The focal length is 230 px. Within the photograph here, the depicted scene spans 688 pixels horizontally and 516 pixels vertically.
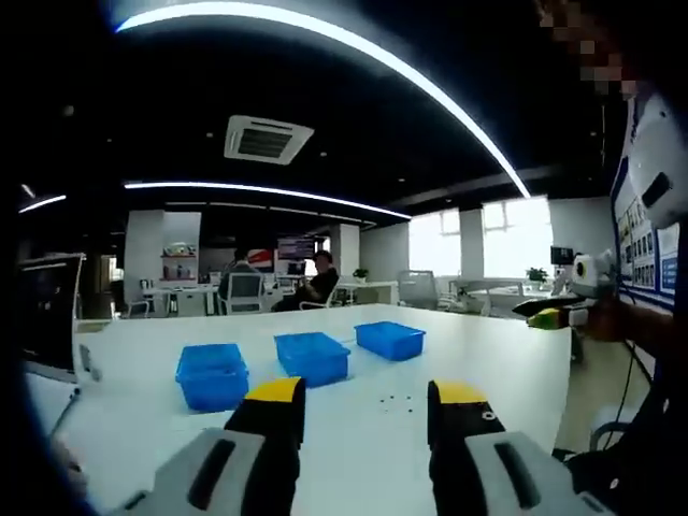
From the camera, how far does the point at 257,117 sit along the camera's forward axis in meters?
1.62

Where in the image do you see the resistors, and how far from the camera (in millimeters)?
[391,397], 329 millimeters

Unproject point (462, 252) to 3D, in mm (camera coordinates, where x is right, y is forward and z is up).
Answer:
(2345, 4794, 630)

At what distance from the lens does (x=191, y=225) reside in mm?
3100

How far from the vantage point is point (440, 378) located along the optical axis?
1.259ft

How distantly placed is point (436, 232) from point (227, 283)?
15.292 feet

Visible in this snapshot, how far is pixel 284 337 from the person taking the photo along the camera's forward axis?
494 mm

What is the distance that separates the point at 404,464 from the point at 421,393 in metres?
0.17

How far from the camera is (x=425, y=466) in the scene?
16.9 cm

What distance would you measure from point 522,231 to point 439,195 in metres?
1.96

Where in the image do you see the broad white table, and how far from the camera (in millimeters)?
[505,366], 393 millimeters

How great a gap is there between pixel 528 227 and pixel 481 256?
50.70 inches

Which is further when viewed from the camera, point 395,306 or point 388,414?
point 395,306

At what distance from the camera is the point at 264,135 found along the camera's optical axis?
1933 millimetres

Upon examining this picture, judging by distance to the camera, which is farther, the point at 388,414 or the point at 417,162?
the point at 417,162

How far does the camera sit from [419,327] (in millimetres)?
808

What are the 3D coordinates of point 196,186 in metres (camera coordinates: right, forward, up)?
(-2.709, 2.771, 1.537)

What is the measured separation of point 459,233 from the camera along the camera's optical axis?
15.888 ft
